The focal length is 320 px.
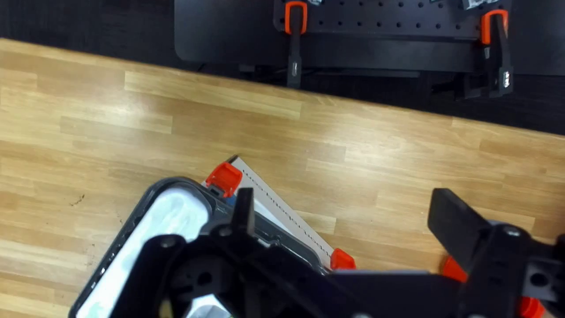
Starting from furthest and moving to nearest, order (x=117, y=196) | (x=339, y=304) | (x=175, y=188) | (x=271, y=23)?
(x=117, y=196) → (x=271, y=23) → (x=175, y=188) → (x=339, y=304)

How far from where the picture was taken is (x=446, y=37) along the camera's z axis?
1.436 ft

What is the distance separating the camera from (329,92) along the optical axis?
4.016ft

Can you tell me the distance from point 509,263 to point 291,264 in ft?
0.201

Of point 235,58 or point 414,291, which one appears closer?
point 414,291

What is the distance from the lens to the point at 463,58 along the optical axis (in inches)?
17.62

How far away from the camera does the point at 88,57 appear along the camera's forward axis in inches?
18.43

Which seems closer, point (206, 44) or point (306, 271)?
point (306, 271)

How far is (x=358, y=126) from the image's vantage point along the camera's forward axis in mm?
465

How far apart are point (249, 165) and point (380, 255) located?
0.790ft

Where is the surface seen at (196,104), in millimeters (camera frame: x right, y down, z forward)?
(-126, -81, 471)

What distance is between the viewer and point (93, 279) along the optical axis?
35.5 cm

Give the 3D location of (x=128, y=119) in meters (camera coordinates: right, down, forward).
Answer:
(-0.228, -0.062, 0.478)

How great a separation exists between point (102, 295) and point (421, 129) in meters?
0.450

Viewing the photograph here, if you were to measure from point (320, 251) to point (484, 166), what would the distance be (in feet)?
0.871

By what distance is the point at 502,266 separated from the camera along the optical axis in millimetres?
90

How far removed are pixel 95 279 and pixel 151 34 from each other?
1.138m

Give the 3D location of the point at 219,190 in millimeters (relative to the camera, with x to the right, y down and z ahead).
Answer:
(-67, 31, 340)

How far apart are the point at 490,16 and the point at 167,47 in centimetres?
113.5

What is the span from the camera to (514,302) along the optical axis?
75mm

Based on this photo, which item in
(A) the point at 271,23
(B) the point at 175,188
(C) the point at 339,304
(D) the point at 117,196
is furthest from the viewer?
(D) the point at 117,196

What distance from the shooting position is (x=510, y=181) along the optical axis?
1.536 ft

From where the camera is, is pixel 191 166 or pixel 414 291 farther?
pixel 191 166
